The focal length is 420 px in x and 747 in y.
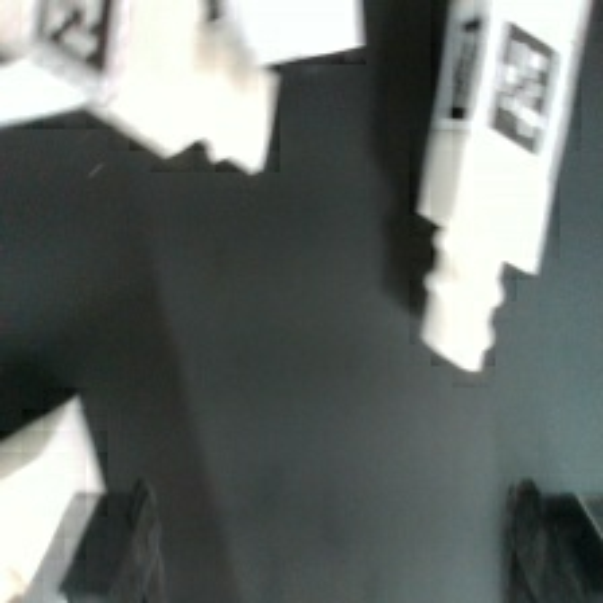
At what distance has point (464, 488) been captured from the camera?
19.1 cm

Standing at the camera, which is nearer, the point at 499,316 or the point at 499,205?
the point at 499,205

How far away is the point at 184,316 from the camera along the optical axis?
0.168m

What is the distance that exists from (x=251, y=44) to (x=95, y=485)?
0.116 meters

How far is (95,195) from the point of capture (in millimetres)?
159

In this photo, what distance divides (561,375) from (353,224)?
102mm

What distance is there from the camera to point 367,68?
163 millimetres

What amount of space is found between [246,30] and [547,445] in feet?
0.539

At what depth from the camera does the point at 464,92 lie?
0.483ft

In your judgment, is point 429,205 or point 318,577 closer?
point 429,205

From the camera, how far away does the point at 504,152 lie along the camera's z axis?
14.3 centimetres

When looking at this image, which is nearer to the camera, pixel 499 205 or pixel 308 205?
pixel 499 205

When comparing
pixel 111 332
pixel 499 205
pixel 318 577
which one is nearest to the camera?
pixel 499 205

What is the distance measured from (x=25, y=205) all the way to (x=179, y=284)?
0.057 metres

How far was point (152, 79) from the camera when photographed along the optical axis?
128 millimetres

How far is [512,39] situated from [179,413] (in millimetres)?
144

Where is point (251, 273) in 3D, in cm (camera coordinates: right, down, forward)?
(-2.2, -0.5, 16.9)

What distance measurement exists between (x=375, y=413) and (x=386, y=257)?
3.8 centimetres

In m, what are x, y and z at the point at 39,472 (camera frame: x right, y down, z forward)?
(-0.088, 0.032, 0.140)

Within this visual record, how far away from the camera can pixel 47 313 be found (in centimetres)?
16.3

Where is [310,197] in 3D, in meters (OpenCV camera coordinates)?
(0.002, -0.022, 0.167)

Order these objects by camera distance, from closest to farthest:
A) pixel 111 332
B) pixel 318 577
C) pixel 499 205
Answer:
pixel 499 205
pixel 111 332
pixel 318 577

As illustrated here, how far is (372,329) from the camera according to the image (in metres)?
0.177
